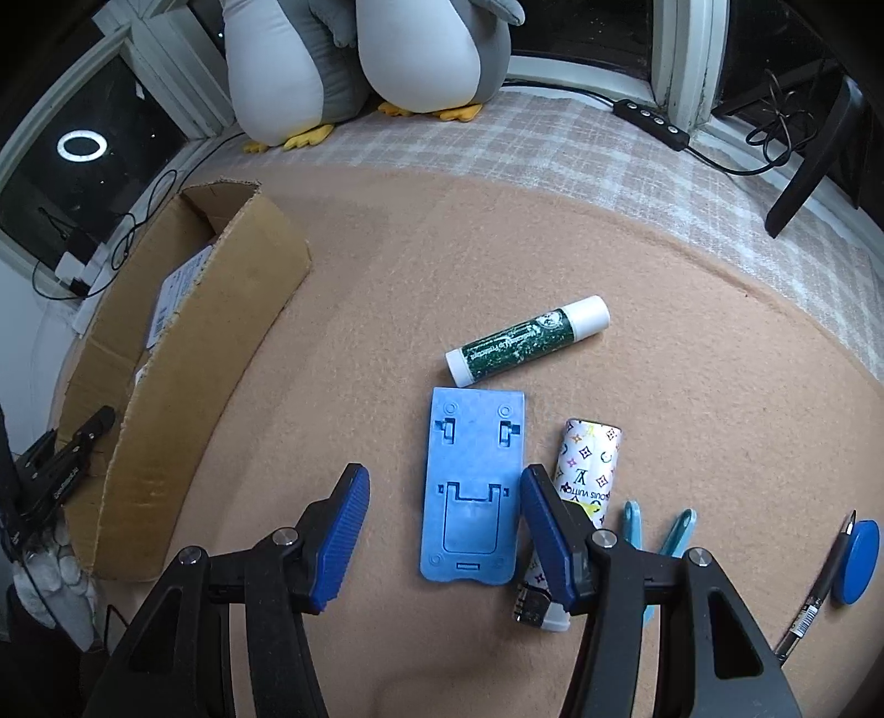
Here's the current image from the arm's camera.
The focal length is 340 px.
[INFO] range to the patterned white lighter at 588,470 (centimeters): 11.1
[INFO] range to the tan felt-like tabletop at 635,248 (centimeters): 15.0
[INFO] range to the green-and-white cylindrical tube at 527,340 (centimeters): 13.2
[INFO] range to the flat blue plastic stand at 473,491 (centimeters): 12.1
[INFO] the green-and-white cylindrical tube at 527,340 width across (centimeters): 1.6
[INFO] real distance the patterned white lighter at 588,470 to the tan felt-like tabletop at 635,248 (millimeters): 120
